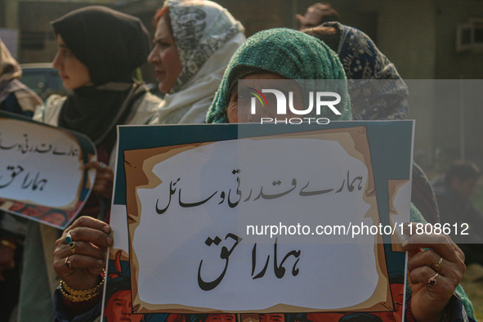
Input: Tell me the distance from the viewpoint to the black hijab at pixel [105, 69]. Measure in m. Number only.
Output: 2.26
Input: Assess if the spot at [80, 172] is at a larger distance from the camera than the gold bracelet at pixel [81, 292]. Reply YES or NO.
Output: YES
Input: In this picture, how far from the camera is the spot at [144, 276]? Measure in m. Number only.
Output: 1.29
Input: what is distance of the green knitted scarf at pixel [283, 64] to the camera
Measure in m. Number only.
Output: 1.44
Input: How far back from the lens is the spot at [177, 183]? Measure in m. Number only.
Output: 1.32
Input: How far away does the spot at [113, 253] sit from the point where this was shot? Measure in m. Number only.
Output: 1.29
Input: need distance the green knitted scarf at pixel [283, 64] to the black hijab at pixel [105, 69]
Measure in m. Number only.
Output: 0.94
